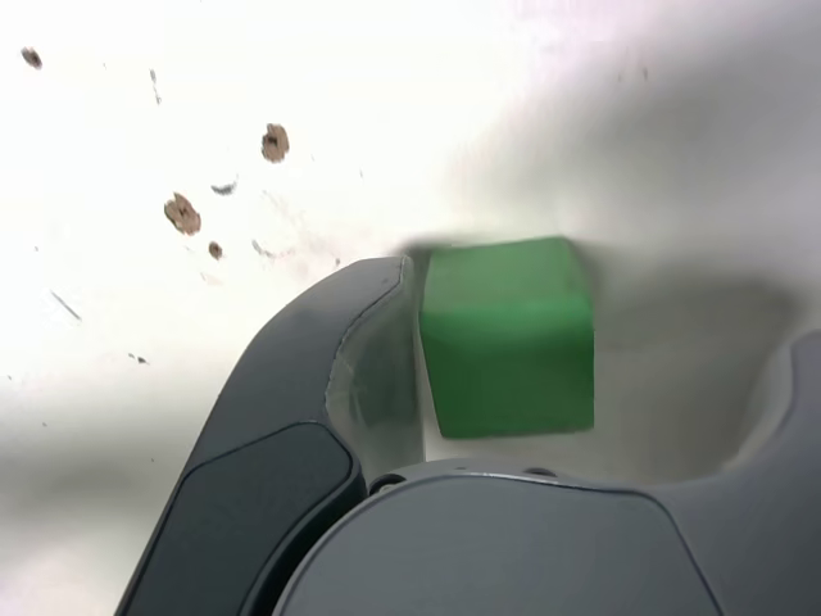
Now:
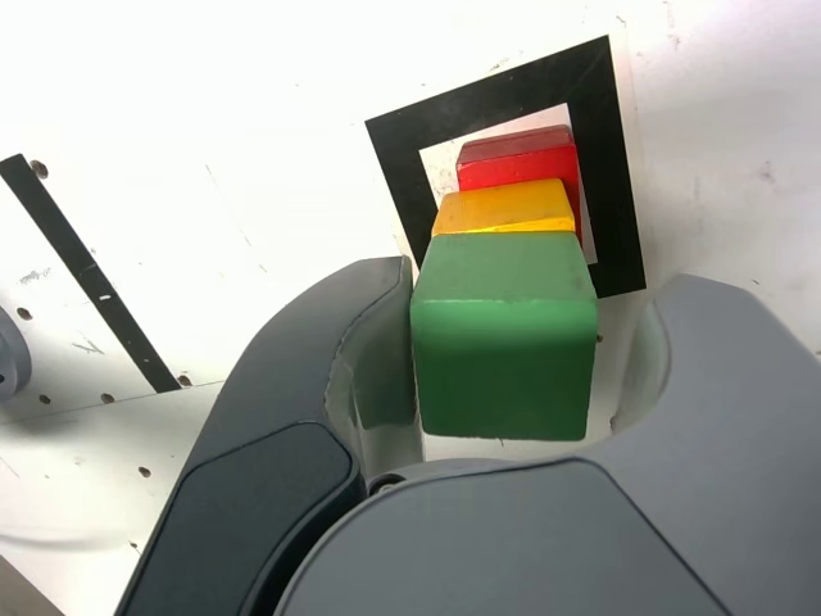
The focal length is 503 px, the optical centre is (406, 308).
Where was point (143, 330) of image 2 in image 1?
out of view
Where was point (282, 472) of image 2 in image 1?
on the gripper
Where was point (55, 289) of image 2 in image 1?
out of view
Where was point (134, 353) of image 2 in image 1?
out of view
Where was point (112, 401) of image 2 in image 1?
out of view
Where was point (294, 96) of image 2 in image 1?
out of view
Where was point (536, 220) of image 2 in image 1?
moved
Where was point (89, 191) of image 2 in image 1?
out of view
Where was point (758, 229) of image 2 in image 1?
out of view
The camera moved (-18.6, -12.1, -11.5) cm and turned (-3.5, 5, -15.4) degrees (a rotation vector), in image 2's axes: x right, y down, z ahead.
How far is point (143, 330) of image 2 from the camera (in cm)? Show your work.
In image 1: out of view, so can't triangulate
Depth by eye ≈ 28.9 cm
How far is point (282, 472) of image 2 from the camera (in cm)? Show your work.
In image 1: it moves with the camera, so can't triangulate
Depth by eye ≈ 6.8 cm
